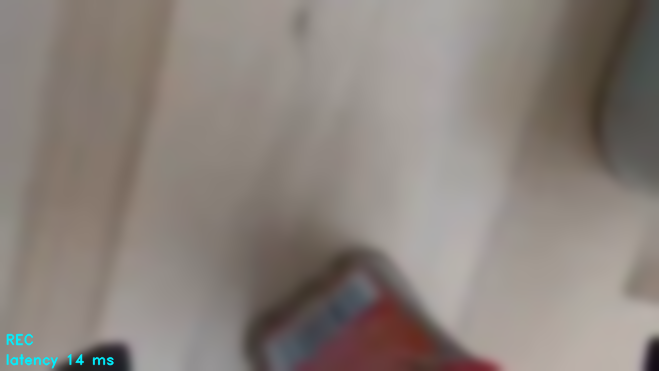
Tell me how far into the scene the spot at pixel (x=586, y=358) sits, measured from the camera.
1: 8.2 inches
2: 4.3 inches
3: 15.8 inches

1

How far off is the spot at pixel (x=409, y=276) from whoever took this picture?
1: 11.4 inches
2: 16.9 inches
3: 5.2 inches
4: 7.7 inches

4

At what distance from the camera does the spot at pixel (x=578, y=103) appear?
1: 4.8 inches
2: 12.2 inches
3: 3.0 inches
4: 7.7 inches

4

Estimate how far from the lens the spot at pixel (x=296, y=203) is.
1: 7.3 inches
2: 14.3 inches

1

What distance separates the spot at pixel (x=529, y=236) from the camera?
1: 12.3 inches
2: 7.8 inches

2

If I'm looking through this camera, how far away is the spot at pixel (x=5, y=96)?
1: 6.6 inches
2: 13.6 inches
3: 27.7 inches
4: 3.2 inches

1

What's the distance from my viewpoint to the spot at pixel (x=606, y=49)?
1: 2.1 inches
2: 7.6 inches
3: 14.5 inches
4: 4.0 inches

2

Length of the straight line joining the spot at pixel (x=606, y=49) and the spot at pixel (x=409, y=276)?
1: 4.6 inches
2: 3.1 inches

2

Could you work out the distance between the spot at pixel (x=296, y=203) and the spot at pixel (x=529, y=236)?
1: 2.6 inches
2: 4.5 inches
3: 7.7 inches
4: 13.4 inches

1

